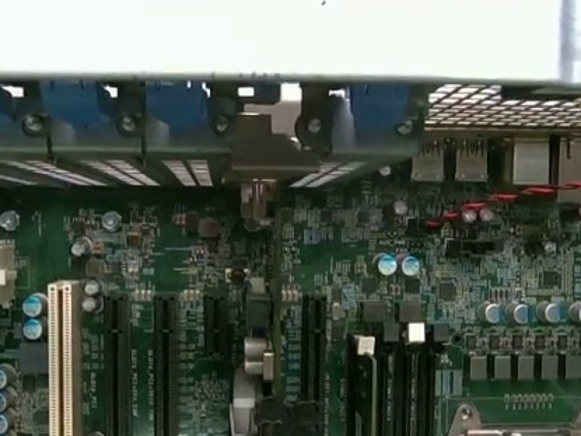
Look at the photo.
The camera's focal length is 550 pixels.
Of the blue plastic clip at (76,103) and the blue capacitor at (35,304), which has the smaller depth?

the blue plastic clip

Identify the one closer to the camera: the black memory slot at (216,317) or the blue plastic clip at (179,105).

the blue plastic clip

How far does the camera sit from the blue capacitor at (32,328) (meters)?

around 0.218 meters

